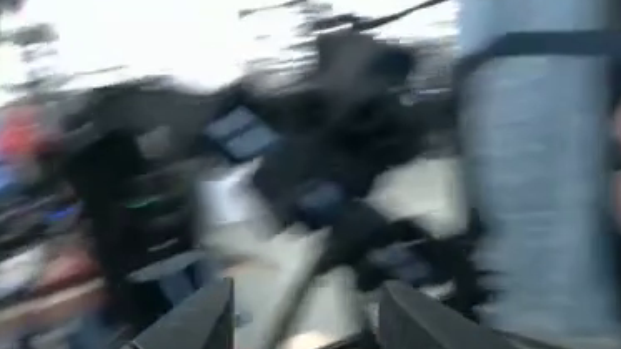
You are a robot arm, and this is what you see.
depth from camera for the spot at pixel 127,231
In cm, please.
about 54.4 centimeters
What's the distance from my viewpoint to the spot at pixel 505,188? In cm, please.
about 293.0 centimeters
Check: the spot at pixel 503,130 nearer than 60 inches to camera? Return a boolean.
false
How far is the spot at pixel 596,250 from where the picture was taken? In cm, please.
about 266.2 centimeters
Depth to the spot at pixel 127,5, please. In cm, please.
about 471.6 centimeters
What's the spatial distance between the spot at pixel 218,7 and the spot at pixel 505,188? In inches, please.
about 124.7 inches
